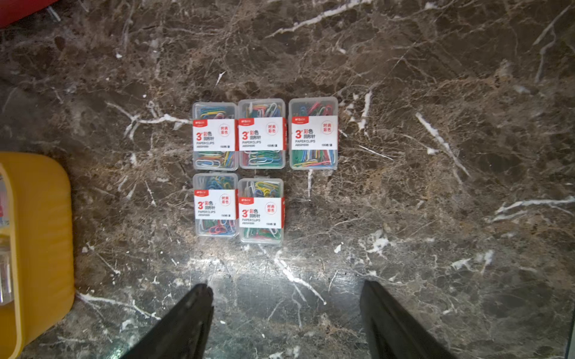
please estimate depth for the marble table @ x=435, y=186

Around 223 millimeters

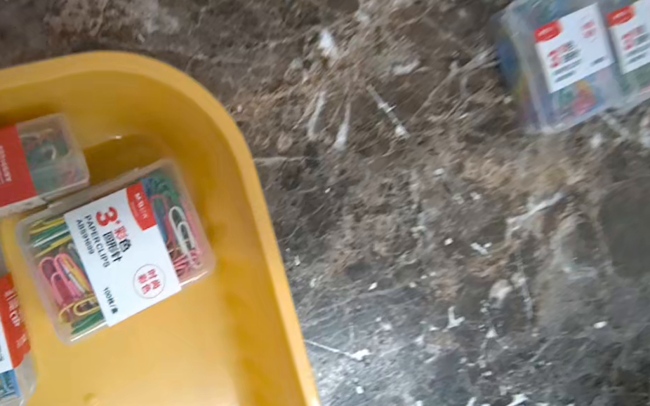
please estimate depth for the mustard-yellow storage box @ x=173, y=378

Around 210 millimeters

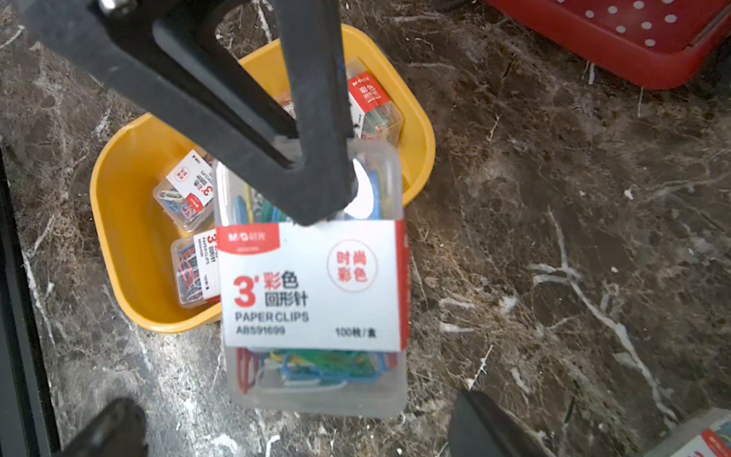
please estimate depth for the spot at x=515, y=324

Around 318 millimeters

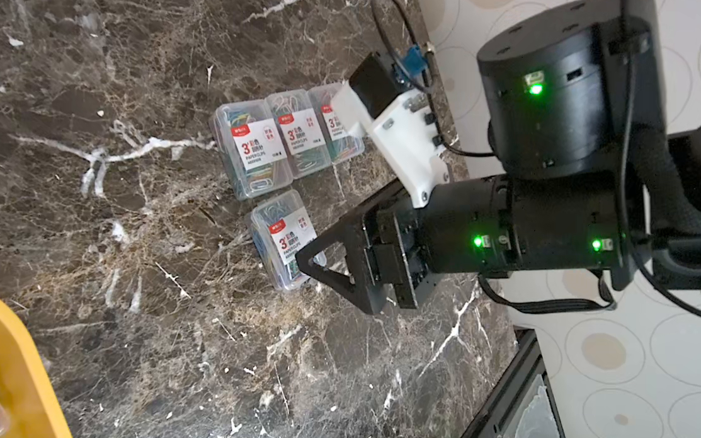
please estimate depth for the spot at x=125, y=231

Around 273 millimeters

